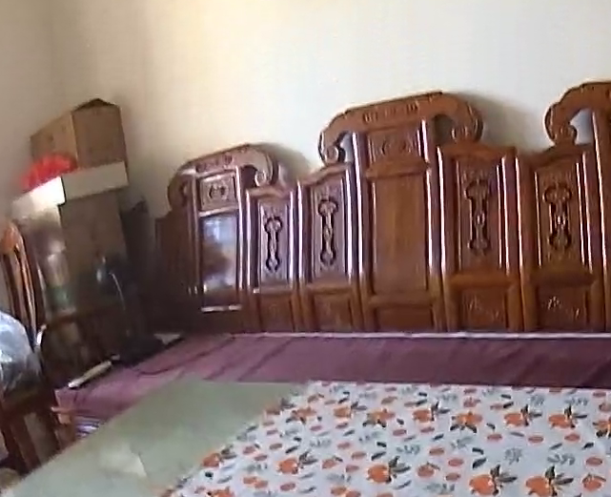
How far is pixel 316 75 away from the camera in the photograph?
188.3cm

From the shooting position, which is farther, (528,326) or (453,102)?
(453,102)

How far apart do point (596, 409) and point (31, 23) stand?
280.8 centimetres

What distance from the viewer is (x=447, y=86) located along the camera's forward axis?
1646 millimetres

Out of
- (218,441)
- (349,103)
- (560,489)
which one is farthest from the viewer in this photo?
(349,103)

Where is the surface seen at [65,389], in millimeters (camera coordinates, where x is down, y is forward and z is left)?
(412, 1803, 810)

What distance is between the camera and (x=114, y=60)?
239.2 centimetres

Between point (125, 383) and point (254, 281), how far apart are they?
56.2 centimetres

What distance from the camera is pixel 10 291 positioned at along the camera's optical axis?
2245mm

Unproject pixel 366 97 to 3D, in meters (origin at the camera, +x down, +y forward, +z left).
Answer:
(-0.476, 1.798, -0.171)

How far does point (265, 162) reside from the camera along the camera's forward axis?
6.560ft

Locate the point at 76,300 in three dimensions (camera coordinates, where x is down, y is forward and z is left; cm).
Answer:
(14.6, 209.5, 86.1)

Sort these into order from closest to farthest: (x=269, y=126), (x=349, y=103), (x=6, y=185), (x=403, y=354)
(x=403, y=354) < (x=349, y=103) < (x=269, y=126) < (x=6, y=185)

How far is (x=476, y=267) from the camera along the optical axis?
1.557 metres

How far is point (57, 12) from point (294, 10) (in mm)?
1406

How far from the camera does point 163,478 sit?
2.686ft

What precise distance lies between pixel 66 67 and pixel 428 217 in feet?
6.375

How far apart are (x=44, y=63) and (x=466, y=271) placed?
218.7 centimetres

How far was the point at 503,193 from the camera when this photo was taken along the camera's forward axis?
60.06 inches

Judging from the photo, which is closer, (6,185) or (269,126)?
(269,126)

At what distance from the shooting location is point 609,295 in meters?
1.338

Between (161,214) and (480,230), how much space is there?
132.9 cm

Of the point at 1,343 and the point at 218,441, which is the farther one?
the point at 1,343
